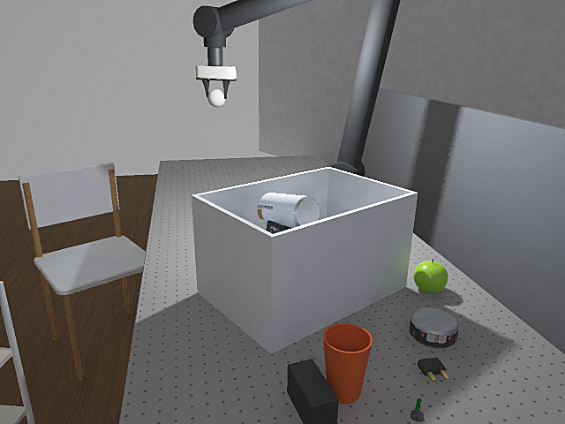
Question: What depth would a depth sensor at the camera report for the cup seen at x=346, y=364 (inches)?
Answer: 25.0

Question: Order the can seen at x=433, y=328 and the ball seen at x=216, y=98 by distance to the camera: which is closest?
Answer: can

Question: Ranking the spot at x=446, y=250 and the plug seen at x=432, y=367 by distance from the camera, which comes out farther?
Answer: spot at x=446, y=250

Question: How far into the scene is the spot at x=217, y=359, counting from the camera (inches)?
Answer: 30.0

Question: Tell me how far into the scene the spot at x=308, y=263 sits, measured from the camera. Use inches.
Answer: 30.5

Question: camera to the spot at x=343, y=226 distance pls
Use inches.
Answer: 31.7

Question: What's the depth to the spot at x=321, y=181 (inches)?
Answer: 43.4

